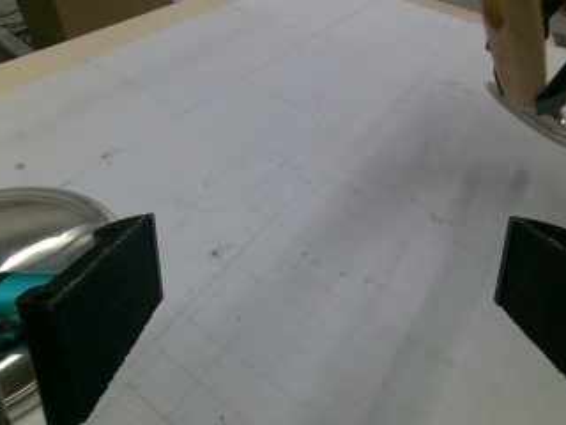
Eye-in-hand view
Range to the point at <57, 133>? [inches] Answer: approx. 11.4 in
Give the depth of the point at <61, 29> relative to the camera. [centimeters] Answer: approx. 143.7 cm
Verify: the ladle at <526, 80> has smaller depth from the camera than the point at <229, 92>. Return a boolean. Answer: true
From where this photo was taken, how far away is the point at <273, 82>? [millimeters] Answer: approx. 361 mm
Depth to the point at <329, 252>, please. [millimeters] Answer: approx. 233 mm
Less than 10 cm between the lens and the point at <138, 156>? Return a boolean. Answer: false
